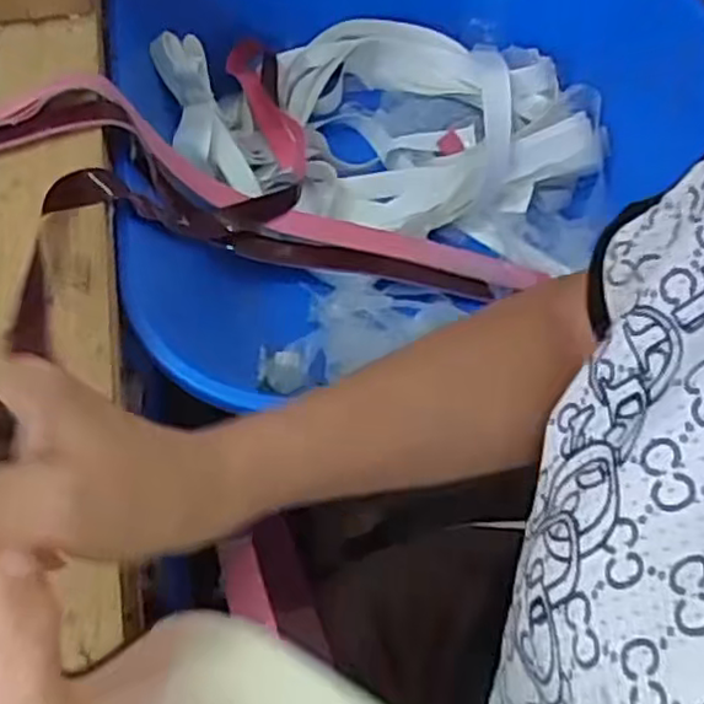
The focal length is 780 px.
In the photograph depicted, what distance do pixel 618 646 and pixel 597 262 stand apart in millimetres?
155

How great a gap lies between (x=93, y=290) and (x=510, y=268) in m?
0.399

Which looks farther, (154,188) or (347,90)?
(347,90)

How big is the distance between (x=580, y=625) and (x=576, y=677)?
15 mm

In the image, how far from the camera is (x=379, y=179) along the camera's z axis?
2.532 ft

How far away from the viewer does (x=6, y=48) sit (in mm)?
571

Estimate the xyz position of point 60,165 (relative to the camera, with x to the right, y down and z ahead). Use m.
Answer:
(-0.210, -0.134, 0.520)

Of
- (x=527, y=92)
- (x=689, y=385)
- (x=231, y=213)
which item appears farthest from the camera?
(x=527, y=92)

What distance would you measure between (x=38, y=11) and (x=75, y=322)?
30.6cm

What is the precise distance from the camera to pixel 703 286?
0.265 metres

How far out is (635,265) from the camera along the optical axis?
32.6 centimetres

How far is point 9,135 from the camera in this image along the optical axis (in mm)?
519

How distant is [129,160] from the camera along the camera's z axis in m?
0.576

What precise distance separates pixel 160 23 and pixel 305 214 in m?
0.399

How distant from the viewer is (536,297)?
15.71 inches

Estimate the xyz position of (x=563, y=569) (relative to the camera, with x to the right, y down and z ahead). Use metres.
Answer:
(0.064, 0.066, 0.281)

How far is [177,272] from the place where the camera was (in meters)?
0.620

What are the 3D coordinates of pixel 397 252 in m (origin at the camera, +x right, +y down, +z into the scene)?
(0.037, -0.094, 0.722)

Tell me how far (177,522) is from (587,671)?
0.132 meters

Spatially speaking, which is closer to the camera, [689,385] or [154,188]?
[689,385]

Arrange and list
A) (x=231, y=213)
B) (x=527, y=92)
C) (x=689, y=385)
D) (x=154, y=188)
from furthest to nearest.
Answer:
1. (x=527, y=92)
2. (x=231, y=213)
3. (x=154, y=188)
4. (x=689, y=385)

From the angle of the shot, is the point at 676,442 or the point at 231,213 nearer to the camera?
the point at 676,442

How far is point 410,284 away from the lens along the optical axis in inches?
27.94
